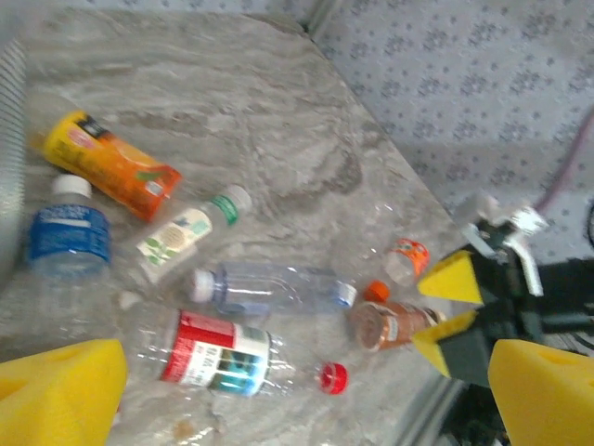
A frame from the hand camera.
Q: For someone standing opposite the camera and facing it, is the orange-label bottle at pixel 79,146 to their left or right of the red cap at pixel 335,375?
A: Right
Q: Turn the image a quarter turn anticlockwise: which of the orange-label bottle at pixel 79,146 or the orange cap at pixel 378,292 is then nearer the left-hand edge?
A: The orange-label bottle
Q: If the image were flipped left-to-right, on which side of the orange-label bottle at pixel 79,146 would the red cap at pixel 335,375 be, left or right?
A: Left
